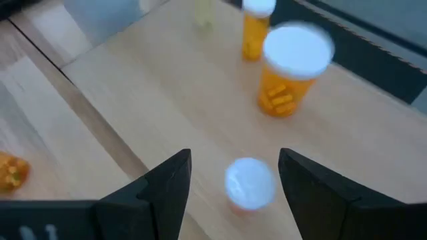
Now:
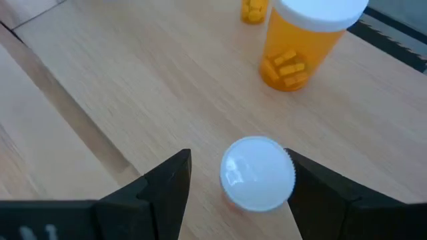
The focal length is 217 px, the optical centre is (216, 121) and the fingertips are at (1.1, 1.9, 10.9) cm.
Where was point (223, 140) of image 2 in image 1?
[225, 157]
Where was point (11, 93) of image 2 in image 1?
[51, 116]
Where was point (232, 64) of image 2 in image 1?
[234, 94]
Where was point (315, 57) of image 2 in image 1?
[298, 91]
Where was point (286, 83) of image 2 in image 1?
[277, 111]
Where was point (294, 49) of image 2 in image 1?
[284, 83]
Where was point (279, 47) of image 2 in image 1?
[271, 82]
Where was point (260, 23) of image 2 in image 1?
[257, 60]
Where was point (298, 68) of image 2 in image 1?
[287, 99]
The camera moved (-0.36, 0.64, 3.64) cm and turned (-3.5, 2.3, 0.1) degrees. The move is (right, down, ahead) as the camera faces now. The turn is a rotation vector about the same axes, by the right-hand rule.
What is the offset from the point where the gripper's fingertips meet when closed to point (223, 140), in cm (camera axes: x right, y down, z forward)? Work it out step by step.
Match in image 1: (225, 157)
Lens distortion: small
Corrected for the turn = (225, 157) rotated by (3.5, -2.3, -0.1) degrees = (216, 143)
Parallax in x = 216 - 223 = -7 px, too small to triangulate
Depth by eye ~ 14.5 cm
Right of the camera = (x - centre x) * depth / focal length = (223 - 216) * 14.5 / 217 = 0.5 cm
Down from the camera = (y - centre y) * depth / focal length = (140 - 121) * 14.5 / 217 = 1.3 cm
From the fingertips = (right, down, depth) - fingertips = (0.5, 1.3, 14.5) - (1.1, 1.9, 10.9) = (-0.6, -0.6, 3.6) cm
Is that point where the fingertips would close? no
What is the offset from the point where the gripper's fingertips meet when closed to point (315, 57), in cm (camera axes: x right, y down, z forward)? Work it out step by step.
Match in image 1: (298, 91)
Lens distortion: small
Corrected for the turn = (298, 91) rotated by (3.5, -2.3, -0.1) degrees = (289, 78)
Parallax in x = 289 - 315 = -26 px
Pixels from centre = 289 - 216 = 73 px
Depth = (focal length * move right - pixels from centre * move ahead) / parallax = (217 * (-0.36) - 73 * 3.64) / (-26) = (-78.12 - 265.72) / (-26) = -343.84 / (-26) = 13.2 cm
Right of the camera = (x - centre x) * depth / focal length = (315 - 216) * 13.2 / 217 = 6.0 cm
Down from the camera = (y - centre y) * depth / focal length = (57 - 121) * 13.2 / 217 = -3.9 cm
From the fingertips = (right, down, depth) - fingertips = (6.0, -3.9, 13.2) - (1.1, 1.9, 10.9) = (4.9, -5.8, 2.3) cm
Is that point where the fingertips would close? no
